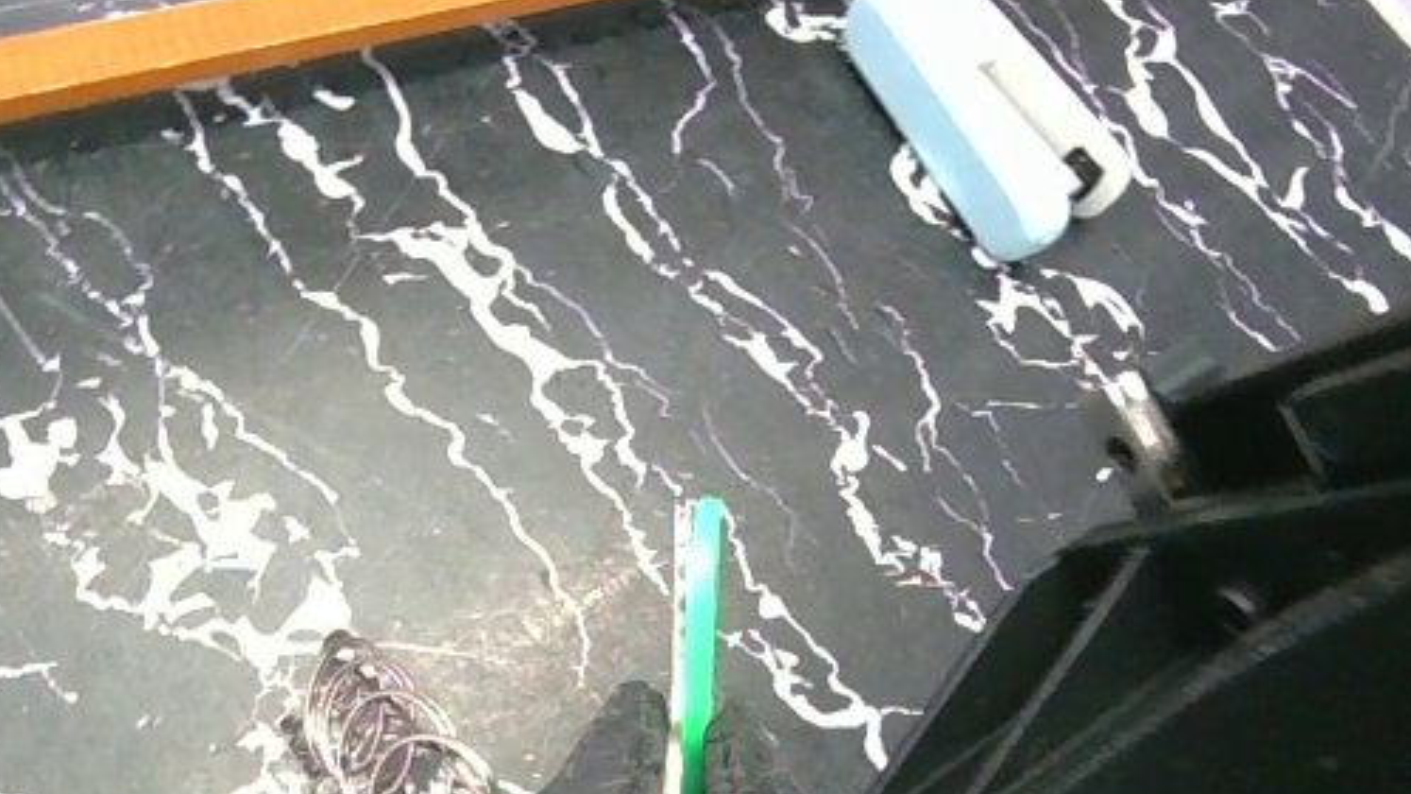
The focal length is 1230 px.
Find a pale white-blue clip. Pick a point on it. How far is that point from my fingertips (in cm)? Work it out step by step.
Where the fingertips would meet: pixel (683, 717), depth ≈ 14.9 cm
Pale white-blue clip: pixel (1029, 168), depth ≈ 39.3 cm
Ahead = object depth - fingertip depth = 39.3 - 14.9 = 24.4 cm
Right of the fingertips ≈ 10.7 cm
Down from the fingertips ≈ -14.7 cm
Total distance = √(ahead² + right² + down²) = √(24.4² + 10.7² + (-14.7)²) = 30.4 cm
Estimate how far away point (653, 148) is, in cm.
38.9
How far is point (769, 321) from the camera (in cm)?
38.0
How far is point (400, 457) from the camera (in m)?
0.335
